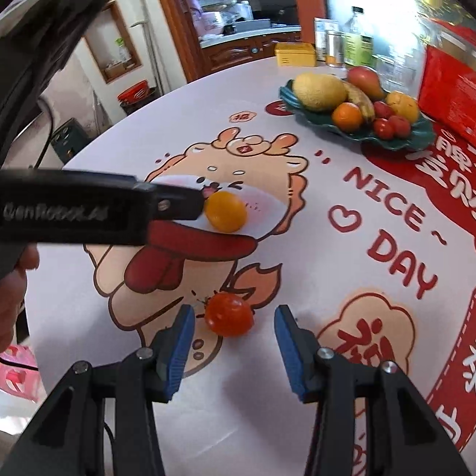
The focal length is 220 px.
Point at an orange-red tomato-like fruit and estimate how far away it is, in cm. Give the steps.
Location: (228, 314)
Edge pixels: (217, 293), (238, 335)
Size in pixels = √((238 - 217)² + (335 - 293)²) = 47 px
Physical size ≈ 3.0 cm
Depth = focal length × physical size / size in pixels = 220 × 3.0 / 47 = 14.0 cm
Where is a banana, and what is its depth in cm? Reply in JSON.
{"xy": [356, 96], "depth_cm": 21.3}
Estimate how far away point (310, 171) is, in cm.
20.7
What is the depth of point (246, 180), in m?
0.21
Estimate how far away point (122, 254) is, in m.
0.20
